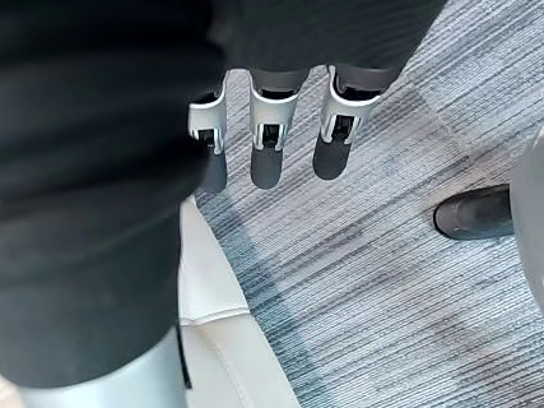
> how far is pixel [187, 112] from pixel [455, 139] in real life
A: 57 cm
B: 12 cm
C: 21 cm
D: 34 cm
A
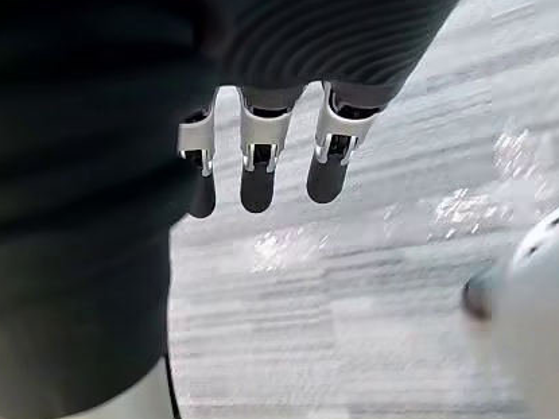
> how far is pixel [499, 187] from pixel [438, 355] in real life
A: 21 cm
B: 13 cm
A
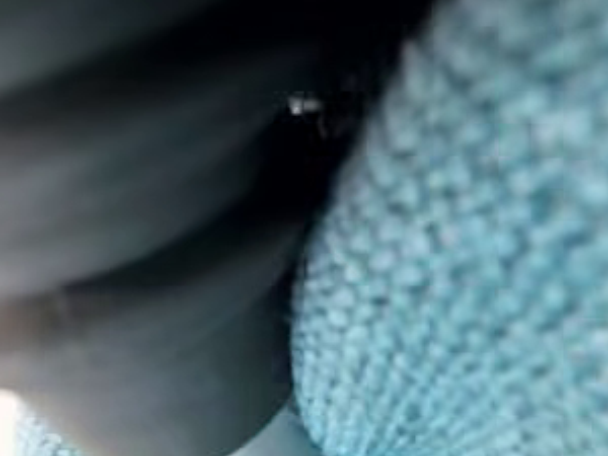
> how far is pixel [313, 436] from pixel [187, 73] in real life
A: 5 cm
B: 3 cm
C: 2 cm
A
